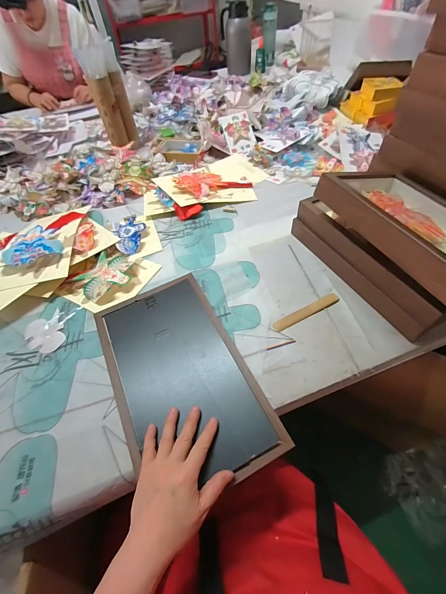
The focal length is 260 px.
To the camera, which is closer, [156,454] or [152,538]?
[152,538]

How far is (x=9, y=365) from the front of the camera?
499 mm

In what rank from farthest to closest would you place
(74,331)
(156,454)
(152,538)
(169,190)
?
(169,190) → (74,331) → (156,454) → (152,538)

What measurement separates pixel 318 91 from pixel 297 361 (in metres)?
1.060

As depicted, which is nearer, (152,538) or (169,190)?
(152,538)

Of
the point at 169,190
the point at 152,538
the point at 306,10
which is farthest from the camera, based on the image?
the point at 306,10

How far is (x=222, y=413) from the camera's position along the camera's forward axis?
14.91 inches

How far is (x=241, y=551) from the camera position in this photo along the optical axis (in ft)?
1.227

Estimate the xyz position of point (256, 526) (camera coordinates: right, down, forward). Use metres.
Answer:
(0.052, 0.354, 0.408)

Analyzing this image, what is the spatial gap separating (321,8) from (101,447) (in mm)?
2758

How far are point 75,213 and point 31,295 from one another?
279mm

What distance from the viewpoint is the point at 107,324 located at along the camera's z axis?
48.0 centimetres

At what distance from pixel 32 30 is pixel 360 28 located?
5.126 ft

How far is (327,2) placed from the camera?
1.775 metres

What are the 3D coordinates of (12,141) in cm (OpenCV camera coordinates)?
(-72.7, -53.7, 91.2)

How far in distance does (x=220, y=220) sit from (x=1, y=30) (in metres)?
1.641

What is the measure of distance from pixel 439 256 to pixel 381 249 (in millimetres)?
83

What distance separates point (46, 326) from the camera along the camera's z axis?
54.0 cm

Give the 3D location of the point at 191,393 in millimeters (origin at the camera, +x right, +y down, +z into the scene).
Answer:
(-47, 144, 394)

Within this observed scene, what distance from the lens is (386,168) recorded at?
23.65 inches

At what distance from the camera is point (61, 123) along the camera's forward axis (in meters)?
1.062

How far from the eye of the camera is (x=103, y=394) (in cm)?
45.3

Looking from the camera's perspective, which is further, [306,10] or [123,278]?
[306,10]
